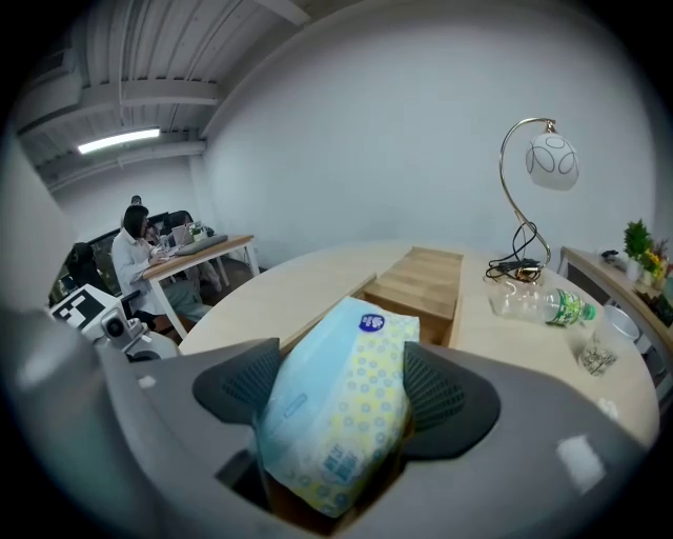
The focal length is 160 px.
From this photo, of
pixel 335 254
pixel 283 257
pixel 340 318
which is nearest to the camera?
pixel 340 318

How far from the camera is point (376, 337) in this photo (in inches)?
3.90

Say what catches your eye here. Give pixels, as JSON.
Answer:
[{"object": "tissue pack", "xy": [338, 420]}, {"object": "person", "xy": [137, 237]}]

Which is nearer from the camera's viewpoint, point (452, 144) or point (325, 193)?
point (452, 144)

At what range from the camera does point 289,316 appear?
0.900ft

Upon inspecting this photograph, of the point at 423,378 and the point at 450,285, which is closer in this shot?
the point at 423,378

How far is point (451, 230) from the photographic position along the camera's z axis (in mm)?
871

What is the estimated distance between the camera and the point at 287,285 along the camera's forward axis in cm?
38.4

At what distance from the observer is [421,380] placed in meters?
0.063

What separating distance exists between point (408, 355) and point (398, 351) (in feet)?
0.045

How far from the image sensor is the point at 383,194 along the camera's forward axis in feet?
3.330

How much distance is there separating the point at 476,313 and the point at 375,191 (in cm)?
101.0

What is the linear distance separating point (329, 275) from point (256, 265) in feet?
3.519

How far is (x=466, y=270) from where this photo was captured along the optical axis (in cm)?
36.9

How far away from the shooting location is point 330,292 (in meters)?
0.339

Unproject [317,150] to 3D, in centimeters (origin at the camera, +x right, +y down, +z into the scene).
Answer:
(-17.3, -93.7, 111.4)

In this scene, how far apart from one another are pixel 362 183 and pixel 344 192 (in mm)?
160

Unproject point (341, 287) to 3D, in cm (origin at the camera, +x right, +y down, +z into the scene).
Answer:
(0.6, 5.1, 35.0)
